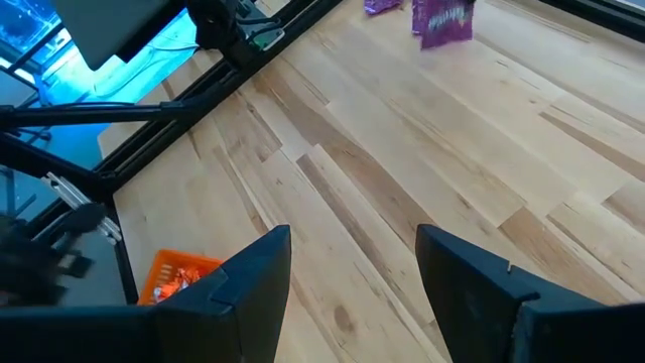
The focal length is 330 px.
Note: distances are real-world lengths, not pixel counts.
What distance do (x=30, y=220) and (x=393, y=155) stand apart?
2.329 ft

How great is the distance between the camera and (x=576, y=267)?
1.036 ft

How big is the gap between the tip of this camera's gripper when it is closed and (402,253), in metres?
0.289

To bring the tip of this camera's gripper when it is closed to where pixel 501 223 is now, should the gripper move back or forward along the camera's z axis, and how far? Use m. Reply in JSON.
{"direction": "forward", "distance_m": 0.247}

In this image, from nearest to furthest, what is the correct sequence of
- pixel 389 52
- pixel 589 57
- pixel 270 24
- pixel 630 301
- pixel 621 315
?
1. pixel 621 315
2. pixel 630 301
3. pixel 589 57
4. pixel 389 52
5. pixel 270 24

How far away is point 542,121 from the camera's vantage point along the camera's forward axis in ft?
1.259

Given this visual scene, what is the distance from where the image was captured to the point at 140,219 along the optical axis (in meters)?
0.561

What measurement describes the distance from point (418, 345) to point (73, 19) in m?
1.087

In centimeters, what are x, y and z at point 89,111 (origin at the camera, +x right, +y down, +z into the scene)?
(-37.2, -11.1, 50.3)

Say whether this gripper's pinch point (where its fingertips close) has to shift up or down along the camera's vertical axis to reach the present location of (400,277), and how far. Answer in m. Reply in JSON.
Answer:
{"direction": "down", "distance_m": 0.089}

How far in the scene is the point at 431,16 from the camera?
0.468m

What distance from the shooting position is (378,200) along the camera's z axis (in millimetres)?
418

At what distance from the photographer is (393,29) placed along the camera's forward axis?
527 millimetres

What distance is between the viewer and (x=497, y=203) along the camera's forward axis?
36.6 cm

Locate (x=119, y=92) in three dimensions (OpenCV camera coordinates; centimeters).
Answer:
(-148.6, -64.4, 229.7)

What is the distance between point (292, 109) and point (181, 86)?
0.289m

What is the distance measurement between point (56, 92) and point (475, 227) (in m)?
3.442

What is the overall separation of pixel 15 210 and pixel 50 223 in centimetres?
239.7

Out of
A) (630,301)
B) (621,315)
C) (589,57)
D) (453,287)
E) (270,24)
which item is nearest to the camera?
(621,315)

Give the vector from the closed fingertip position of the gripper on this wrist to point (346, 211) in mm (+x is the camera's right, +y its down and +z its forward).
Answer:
(12, 18, 320)

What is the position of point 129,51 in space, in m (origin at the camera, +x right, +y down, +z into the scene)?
(-0.459, -0.301, 0.744)

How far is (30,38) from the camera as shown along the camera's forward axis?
2593mm

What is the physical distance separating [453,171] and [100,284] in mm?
572

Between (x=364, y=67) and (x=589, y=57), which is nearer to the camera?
(x=589, y=57)

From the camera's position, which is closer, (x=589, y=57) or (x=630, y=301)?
(x=630, y=301)

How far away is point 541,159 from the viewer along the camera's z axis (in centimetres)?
36.7

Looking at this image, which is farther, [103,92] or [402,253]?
[103,92]
